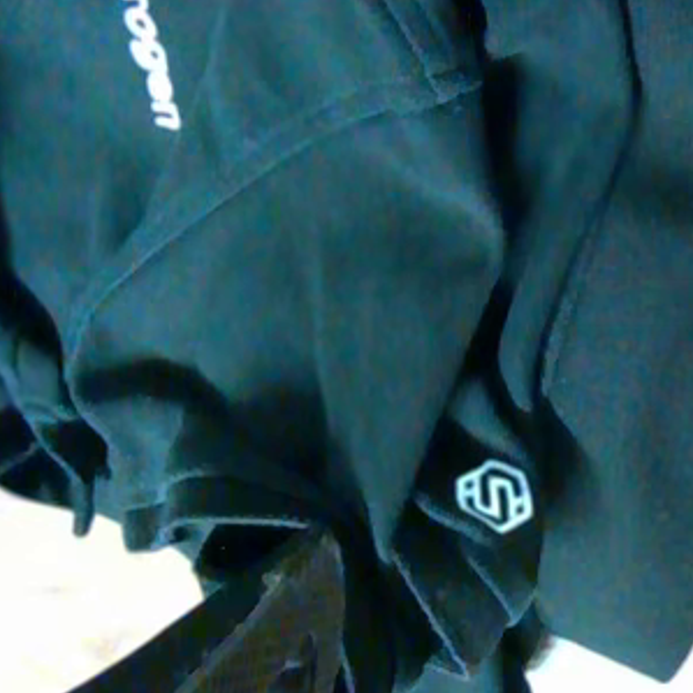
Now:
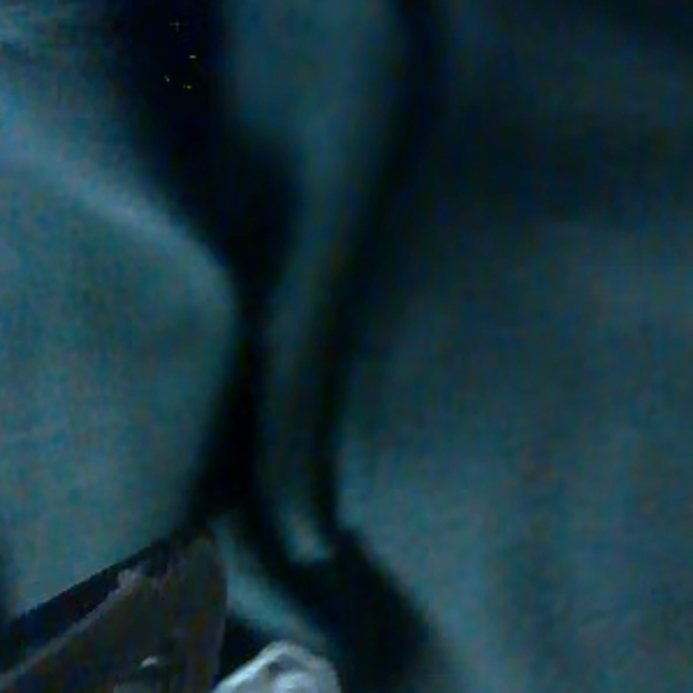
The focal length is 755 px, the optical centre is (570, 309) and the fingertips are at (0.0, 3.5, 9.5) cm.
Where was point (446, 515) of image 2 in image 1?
[607, 391]
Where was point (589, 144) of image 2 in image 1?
out of view
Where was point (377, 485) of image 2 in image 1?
[570, 370]
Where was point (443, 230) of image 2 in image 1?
[632, 226]
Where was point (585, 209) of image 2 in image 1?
out of view
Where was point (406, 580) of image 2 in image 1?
[572, 431]
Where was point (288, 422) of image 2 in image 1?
[523, 328]
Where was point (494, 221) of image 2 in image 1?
[663, 223]
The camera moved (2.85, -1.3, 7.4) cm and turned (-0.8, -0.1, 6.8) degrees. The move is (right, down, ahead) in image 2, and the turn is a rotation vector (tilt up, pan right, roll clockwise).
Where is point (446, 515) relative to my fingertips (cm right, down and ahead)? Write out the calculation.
In image 1: (607, 391)
Lens distortion: small
Without the rotation = (607, 391) rotated by (0.8, 0.1, -6.8) degrees = (617, 375)
Disparity in x = 617 − 446 = 171 px
Pixels from centre = 617 − 570 = 47 px
Depth = (focal length × move right − pixels from centre × move ahead) / disparity = (755 × 2.85 − 47 × 7.4) / 171 = (2151.75 − 347.8) / 171 = 1803.95 / 171 = 10.5 cm
Right of the camera = (x − centre x) × depth / focal length = (446 − 570) × 10.5 / 755 = -1.7 cm
Down from the camera = (y − centre y) × depth / focal length = (515 − 309) × 10.5 / 755 = 2.9 cm
Offset = (right, down, depth) − fingertips = (-1.7, 2.9, 10.5) − (0.0, 3.5, 9.5) = (-1.7, -0.6, 1.0) cm
Between the fingers? maybe
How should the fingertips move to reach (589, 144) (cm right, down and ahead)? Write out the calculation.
In image 1: out of view, so can't triangulate
Depth ≈ 9.2 cm
Right of the camera = (x − centre x) × depth / focal length = (589 − 570) × 9.2 / 755 = 0.2 cm
Down from the camera = (y − centre y) × depth / focal length = (144 − 309) × 9.2 / 755 = -2.0 cm
Offset = (right, down, depth) − fingertips = (0.2, -2.0, 9.2) − (0.0, 3.5, 9.5) = (0.2, -5.5, -0.3) cm
Between the fingers? no
